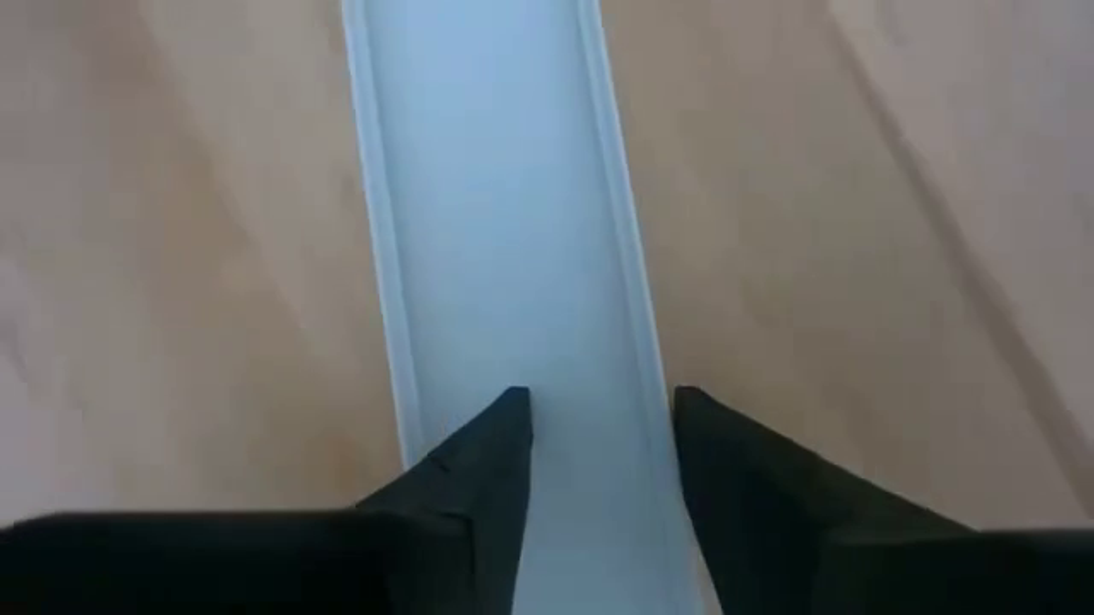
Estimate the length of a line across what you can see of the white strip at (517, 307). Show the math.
Physical span ~ 5.2 cm
Edge pixels: (385, 329), (647, 286)
Apparent span = sqrt((647 - 385)**2 + (329 - 286)**2) = 266 px
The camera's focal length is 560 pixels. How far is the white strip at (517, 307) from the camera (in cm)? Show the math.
Distance = focal length * physical span / apparent span = 560 * 5.2 / 266 = 10.9 cm
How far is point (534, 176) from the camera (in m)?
0.109
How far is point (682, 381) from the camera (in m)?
0.109
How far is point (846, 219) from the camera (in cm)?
11.0
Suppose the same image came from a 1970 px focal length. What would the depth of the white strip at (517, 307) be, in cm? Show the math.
Distance = focal length * physical span / apparent span = 1970 * 5.2 / 266 = 38.5 cm
